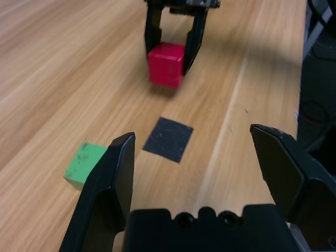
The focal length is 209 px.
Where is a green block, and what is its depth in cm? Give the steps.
Location: (84, 165)
Edge pixels: (71, 183), (95, 144)
Span in the image = sqrt((95 - 71)**2 + (183 - 144)**2) = 46 px
Physical span ~ 4.4 cm
Distance = focal length * physical span / span in the image = 209 * 4.4 / 46 = 20.0 cm
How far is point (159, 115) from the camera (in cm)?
28.5
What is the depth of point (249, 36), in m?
0.39
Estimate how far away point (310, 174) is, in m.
0.07
